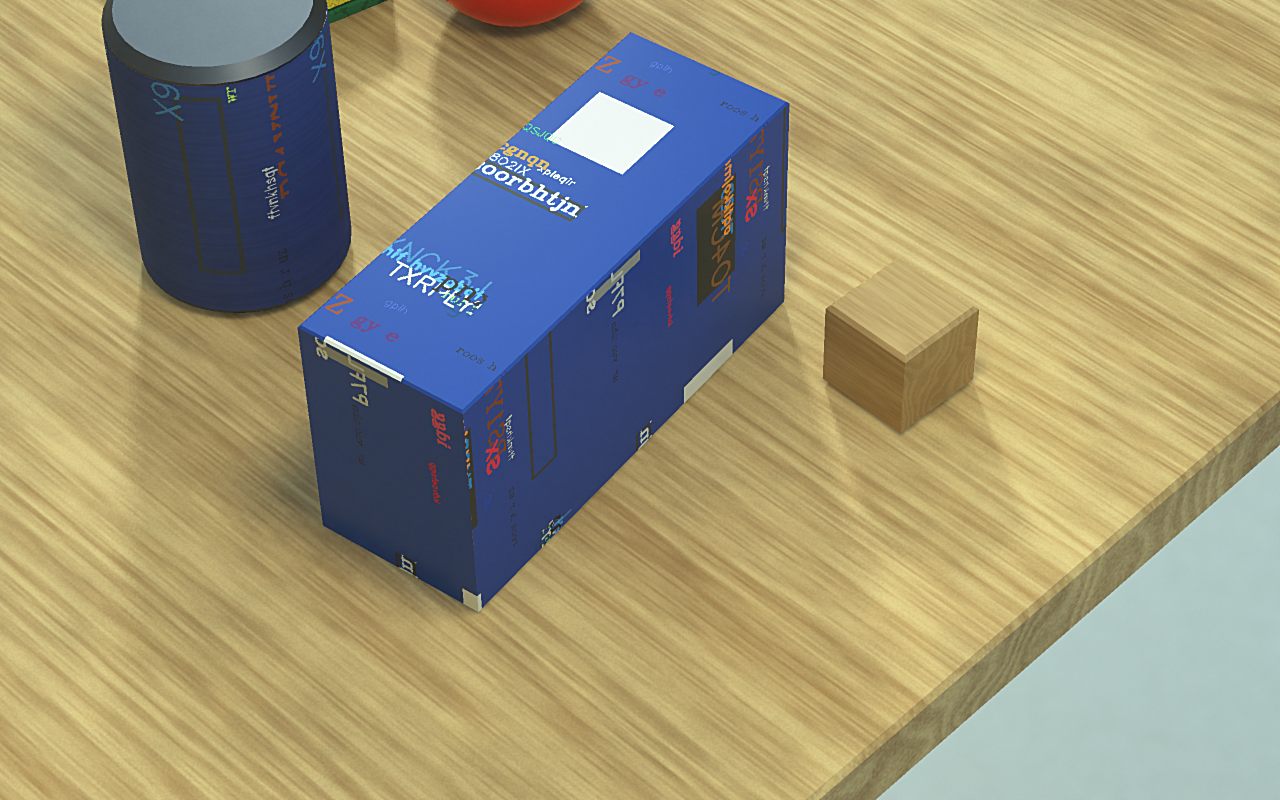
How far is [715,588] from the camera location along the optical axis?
99.4cm

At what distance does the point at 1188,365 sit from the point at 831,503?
0.14 metres

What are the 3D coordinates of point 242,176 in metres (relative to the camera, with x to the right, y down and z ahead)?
(-0.131, -0.074, 1.036)

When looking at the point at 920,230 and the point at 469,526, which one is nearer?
the point at 469,526

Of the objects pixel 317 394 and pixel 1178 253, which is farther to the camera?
pixel 1178 253

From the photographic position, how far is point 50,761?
950 mm

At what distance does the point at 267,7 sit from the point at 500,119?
148mm

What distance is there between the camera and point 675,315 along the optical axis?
1016 millimetres

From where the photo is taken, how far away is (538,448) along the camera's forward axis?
974 millimetres

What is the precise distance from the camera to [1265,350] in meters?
1.06

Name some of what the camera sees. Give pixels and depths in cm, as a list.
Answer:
- box (547, 317): 95.0 cm
- block (900, 344): 101.9 cm

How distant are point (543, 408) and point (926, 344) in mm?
136

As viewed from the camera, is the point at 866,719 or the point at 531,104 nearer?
the point at 866,719

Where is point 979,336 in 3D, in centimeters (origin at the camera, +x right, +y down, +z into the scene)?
(11.6, -2.2, 107.2)

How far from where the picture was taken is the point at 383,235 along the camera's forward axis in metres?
1.11

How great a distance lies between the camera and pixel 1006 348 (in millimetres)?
1068

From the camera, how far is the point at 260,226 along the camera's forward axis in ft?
3.45

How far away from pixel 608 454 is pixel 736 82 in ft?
0.42
